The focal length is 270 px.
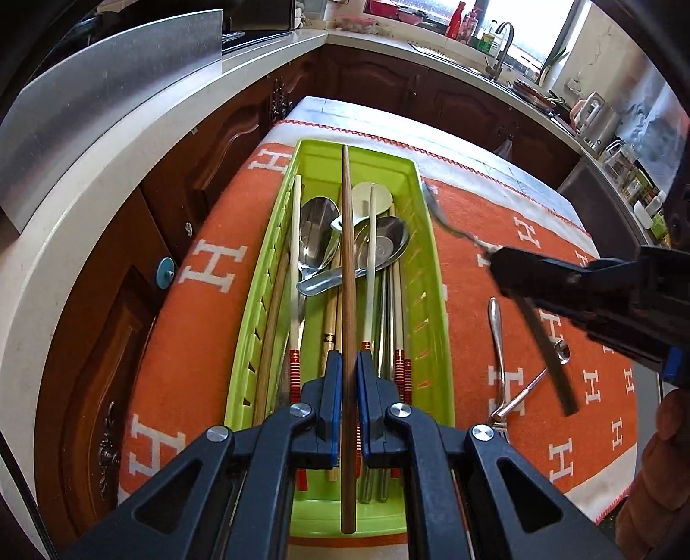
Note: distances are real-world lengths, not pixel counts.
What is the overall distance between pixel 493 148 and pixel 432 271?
98.1 cm

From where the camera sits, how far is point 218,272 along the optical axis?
0.189 m

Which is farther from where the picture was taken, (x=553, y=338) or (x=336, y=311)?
(x=553, y=338)

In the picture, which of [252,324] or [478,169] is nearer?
[252,324]

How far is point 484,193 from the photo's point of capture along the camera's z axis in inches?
12.76

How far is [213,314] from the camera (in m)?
0.173

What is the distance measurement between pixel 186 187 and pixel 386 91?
2.579 ft

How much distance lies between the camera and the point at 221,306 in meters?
0.177

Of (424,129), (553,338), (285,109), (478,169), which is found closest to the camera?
(553,338)

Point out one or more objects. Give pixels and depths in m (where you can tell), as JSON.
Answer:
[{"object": "fork", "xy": [498, 345], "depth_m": 0.204}, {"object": "orange cloth", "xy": [518, 241], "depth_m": 0.288}, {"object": "green utensil tray", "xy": [436, 276], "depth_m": 0.168}, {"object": "small spoon", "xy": [559, 351]}, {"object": "long brown wooden chopstick", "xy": [347, 267], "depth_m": 0.137}]

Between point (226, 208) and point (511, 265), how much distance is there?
22.9 centimetres

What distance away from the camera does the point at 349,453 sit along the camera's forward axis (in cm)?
9.8

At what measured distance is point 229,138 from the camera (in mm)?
320

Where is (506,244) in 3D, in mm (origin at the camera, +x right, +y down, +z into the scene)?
(200, -60, 278)

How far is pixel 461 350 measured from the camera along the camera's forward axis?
197mm

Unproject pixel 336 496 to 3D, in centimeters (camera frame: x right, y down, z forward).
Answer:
(-0.5, 12.6, 12.8)

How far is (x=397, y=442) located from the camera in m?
0.070

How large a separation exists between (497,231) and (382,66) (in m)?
0.740
